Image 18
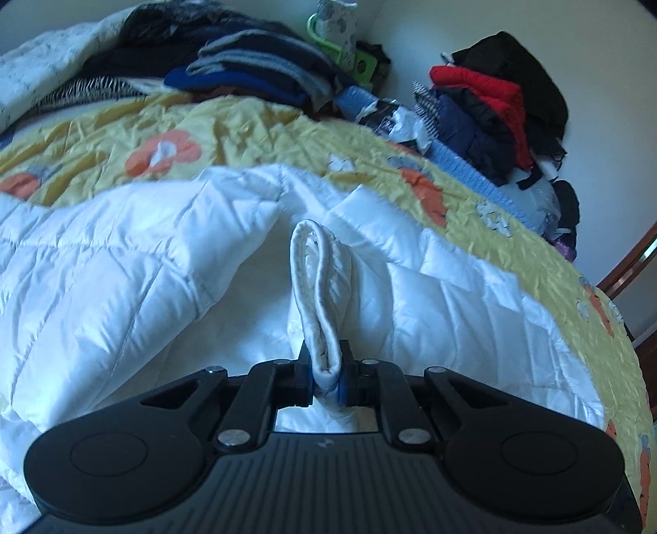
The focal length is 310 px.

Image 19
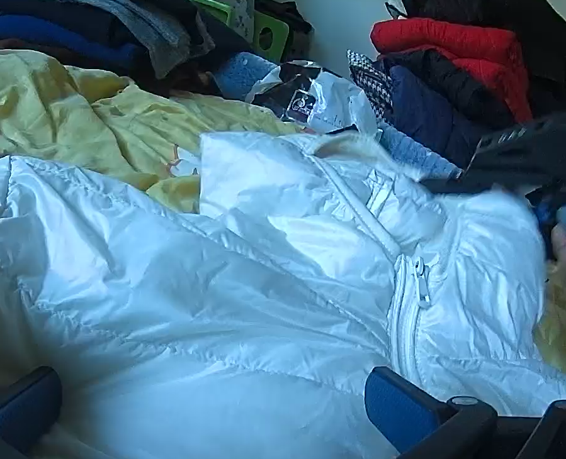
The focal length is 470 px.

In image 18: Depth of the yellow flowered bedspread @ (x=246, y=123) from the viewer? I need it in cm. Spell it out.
Thirty-five centimetres
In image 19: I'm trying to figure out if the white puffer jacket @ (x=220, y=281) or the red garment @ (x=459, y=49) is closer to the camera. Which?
The white puffer jacket
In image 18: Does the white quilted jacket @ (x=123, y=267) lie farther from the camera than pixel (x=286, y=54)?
No
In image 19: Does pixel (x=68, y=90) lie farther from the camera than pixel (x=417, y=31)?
No
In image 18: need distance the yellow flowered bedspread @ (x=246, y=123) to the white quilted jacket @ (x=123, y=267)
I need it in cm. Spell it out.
Twenty-nine centimetres
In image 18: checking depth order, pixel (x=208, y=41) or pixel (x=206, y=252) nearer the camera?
Pixel (x=206, y=252)
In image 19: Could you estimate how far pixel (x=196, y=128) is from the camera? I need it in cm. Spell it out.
Thirty-seven centimetres
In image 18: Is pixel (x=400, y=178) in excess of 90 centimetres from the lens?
No
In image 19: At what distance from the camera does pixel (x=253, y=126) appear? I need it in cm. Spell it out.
Forty-five centimetres
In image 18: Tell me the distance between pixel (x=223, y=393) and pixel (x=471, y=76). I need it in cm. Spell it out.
One hundred sixty-six centimetres
